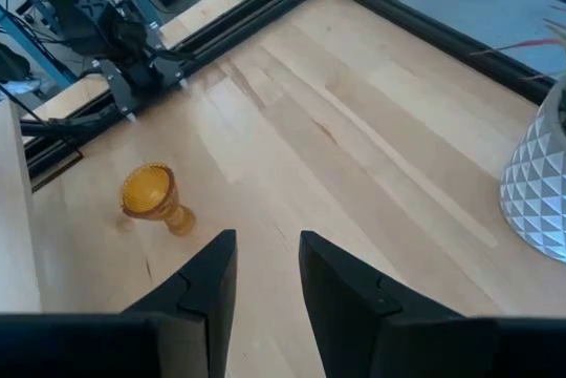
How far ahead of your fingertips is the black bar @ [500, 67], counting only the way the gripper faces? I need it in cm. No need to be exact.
Approx. 33cm.
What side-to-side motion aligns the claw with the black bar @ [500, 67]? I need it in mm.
Close to 297mm right.
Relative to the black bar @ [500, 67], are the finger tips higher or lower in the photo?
The finger tips are lower in the photo.
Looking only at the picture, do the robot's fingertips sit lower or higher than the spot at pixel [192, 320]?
The robot's fingertips are higher in the picture.
